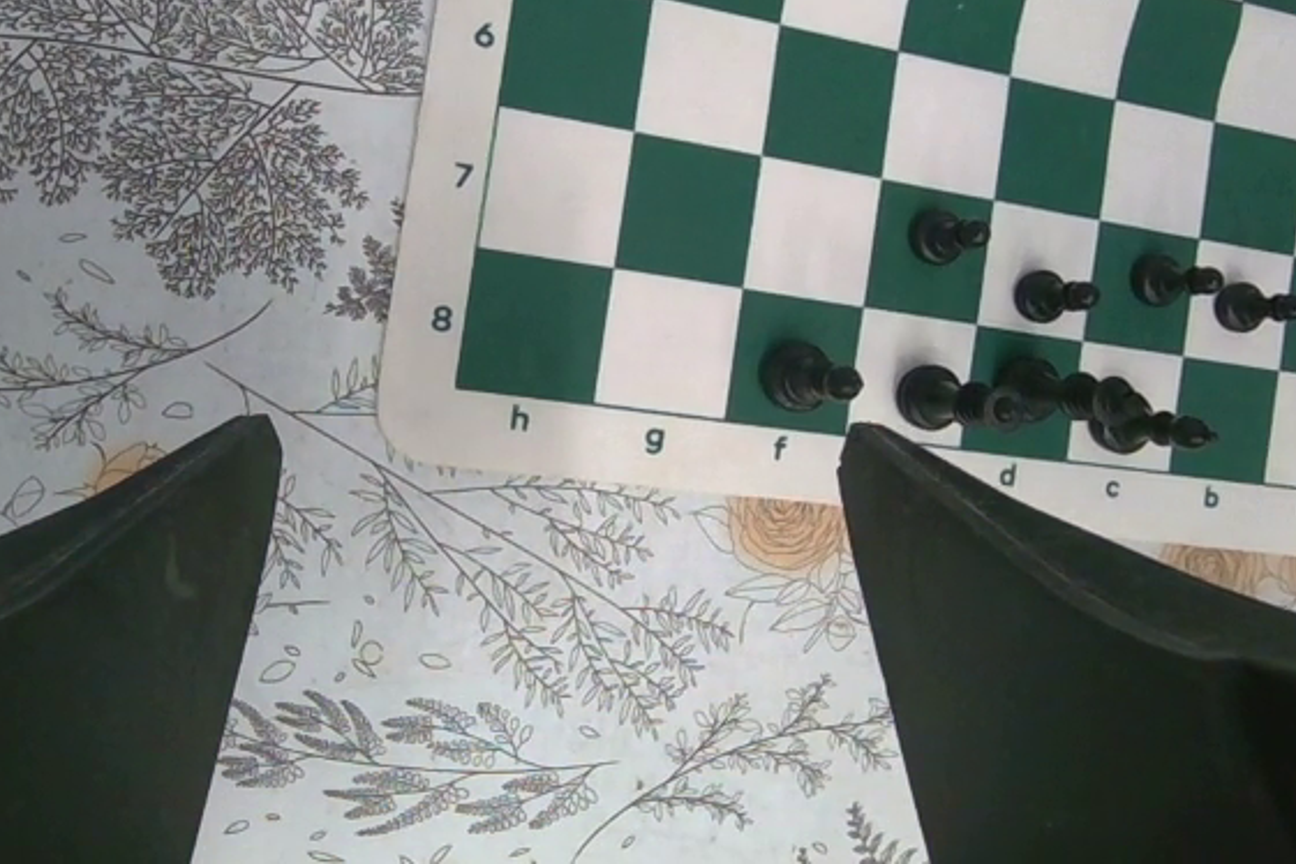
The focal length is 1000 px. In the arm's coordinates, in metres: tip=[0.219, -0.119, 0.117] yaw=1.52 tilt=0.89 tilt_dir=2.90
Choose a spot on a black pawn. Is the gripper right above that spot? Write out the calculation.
Black pawn: at (807, 380)
Where the gripper would land: (473, 391)
Gap right in the picture ≈ 0.089 m
Gap up in the picture ≈ 0.003 m
Picture right, in the arm's axes = (cos(yaw), sin(yaw)) = (cos(1.52), sin(1.52)) = (0.051, 0.999)
Picture up, in the arm's axes = (-sin(yaw), cos(yaw)) = (-0.999, 0.051)
Move = gap right × picture right + gap up × picture up = 0.089 × (0.051, 0.999) + 0.003 × (-0.999, 0.051) = (0.002, 0.089) m
Target = tip + move = (0.219, -0.119) + (0.002, 0.089) = (0.221, -0.030) m
Distance to move = √(0.002² + 0.089²) = 0.089 m
Lined up (within 0.02 m)? 0.089 ≥ 0.02, so no
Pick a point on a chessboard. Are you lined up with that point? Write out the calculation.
Chessboard: at (950, 49)
Where the gripper would land: (473, 391)
Gap right in the picture ≈ 0.138 m
Gap up in the picture ≈ 0.097 m
Picture right, in the arm's axes = (cos(yaw), sin(yaw)) = (cos(1.52), sin(1.52)) = (0.051, 0.999)
Picture up, in the arm's axes = (-sin(yaw), cos(yaw)) = (-0.999, 0.051)
Move = gap right × picture right + gap up × picture up = 0.138 × (0.051, 0.999) + 0.097 × (-0.999, 0.051) = (-0.090, 0.143) m
Target = tip + move = (0.219, -0.119) + (-0.090, 0.143) = (0.129, 0.024) m
Distance to move = √((-0.090)² + 0.143²) = 0.169 m
Lined up (within 0.02 m)? 0.169 ≥ 0.02, so no
